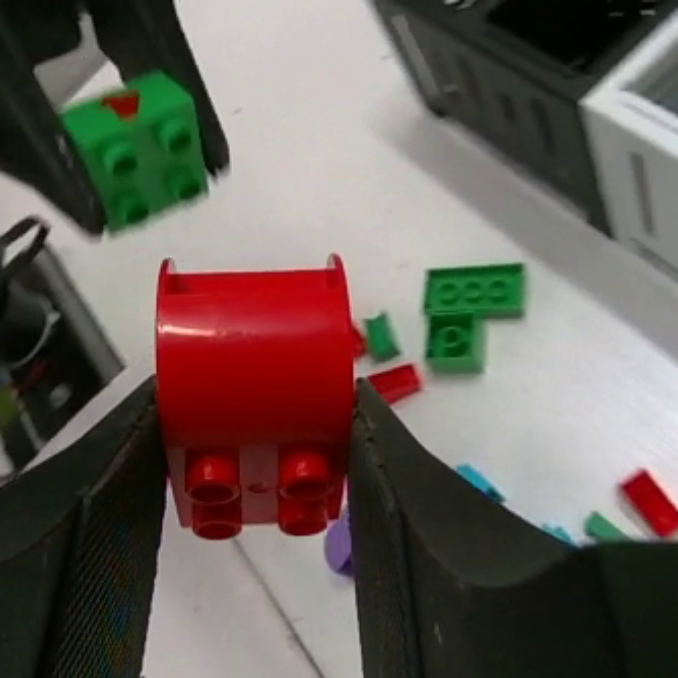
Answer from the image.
Q1. How wide should I open the fingers to get around the red lego at pixel (250, 344)?
(A) 0.4 inches (B) 0.2 inches (C) 0.7 inches (D) 1.2 inches
A1. (D)

Q2. Figure out whether the red lego at pixel (250, 344) or the green brick at pixel (143, 159) is nearer the camera.
(A) the green brick (B) the red lego
A2. (B)

